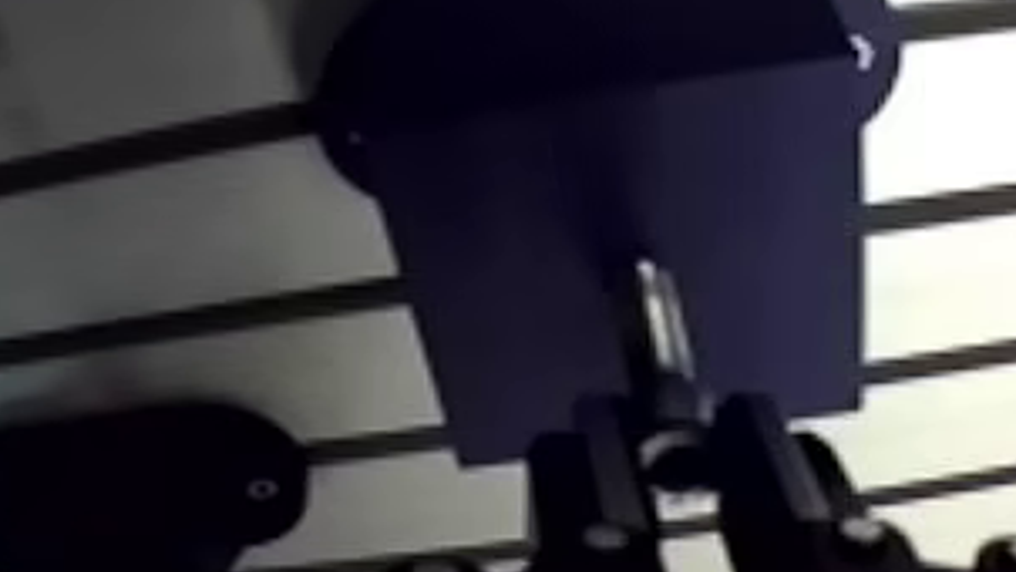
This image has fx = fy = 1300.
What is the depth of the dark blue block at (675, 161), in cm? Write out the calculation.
True size ≈ 7.4 cm
Edges: (376, 206), (862, 133)
Size in the image = √((862 − 376)² + (206 − 133)²) = 491 px
Distance = focal length × true size / size in the image = 1300 × 7.4 / 491 = 19.6 cm
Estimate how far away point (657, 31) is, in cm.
19.3
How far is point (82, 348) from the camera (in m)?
0.315
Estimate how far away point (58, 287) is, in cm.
30.0
